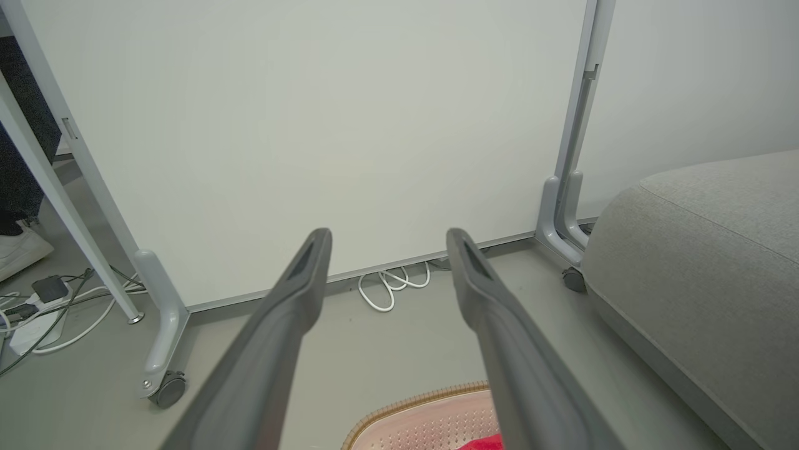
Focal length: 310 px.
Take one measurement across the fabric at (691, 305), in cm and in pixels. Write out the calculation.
Actual size: about 38.8 cm
Endpoints: (691, 167), (691, 405)
Apparent size = 405 - 167 = 238 px
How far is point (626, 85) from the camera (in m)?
0.716
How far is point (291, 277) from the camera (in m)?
0.084
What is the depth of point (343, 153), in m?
0.613
